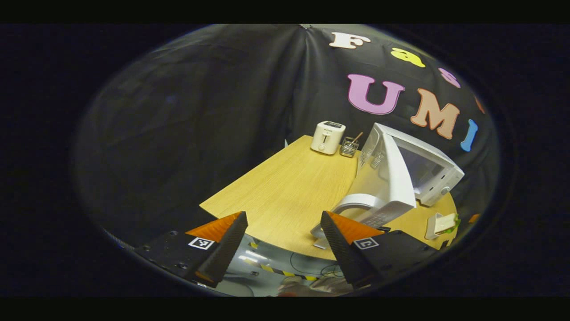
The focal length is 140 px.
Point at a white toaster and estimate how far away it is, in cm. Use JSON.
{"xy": [327, 137], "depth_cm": 60.5}
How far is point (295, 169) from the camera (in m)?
0.531
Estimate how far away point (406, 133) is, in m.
0.577
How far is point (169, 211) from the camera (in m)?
0.377
